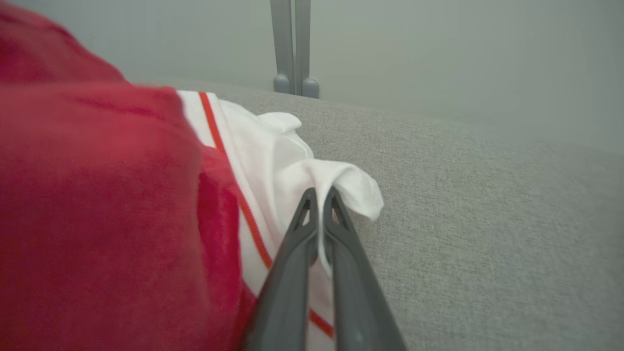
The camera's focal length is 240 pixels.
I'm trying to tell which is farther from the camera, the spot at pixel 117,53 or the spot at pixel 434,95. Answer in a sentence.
Ranking the spot at pixel 117,53 and the spot at pixel 434,95 by depth, the farther comes out as the spot at pixel 117,53.
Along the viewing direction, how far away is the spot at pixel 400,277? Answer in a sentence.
Relative to the camera, the spot at pixel 400,277 sits at a depth of 132 mm.
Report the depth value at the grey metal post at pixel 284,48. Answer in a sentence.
The grey metal post at pixel 284,48 has a depth from the camera of 514 mm.
